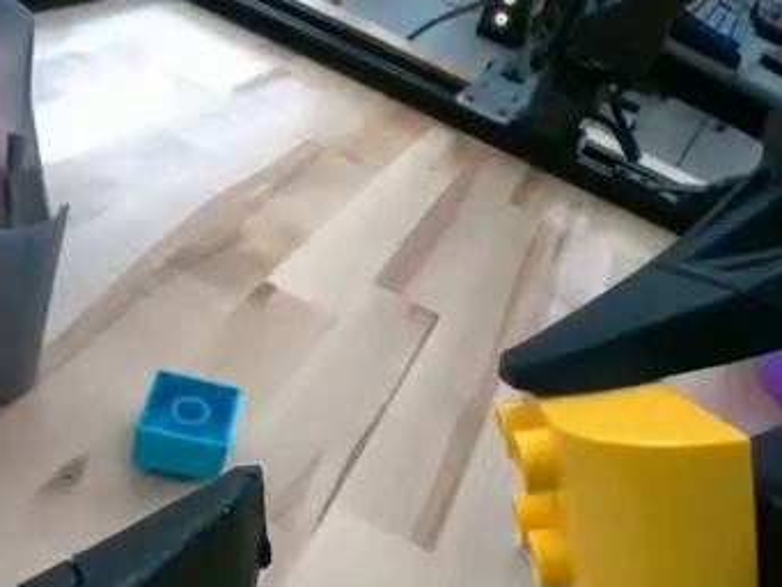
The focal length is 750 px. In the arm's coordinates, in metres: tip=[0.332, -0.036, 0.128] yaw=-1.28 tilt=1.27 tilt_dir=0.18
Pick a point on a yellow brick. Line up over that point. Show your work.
Yellow brick: at (650, 521)
Spot straight below the gripper: below the image
Error right in the image: about 0.013 m
Error up in the image: about -0.013 m (measured in the arm's xy plane; from this camera angle, the point appears above the landing spot)
Image right, in the arm's axes = (cos(yaw), sin(yaw)) = (cos(-1.28), sin(-1.28)) = (0.287, -0.958)
Image up, in the arm's axes = (-sin(yaw), cos(yaw)) = (0.958, 0.287)
Move = error right * image right + error up * image up = 0.013 * (0.287, -0.958) + (-0.013) * (0.958, 0.287) = (-0.009, -0.016) m
New position = tip + move = (0.332, -0.036) + (-0.009, -0.016) = (0.323, -0.052) m
Length of the move = sqrt((-0.009)^2 + (-0.016)^2) = 0.018 m
Already lined up (within 0.02 m)? 0.018 < 0.02, so yes
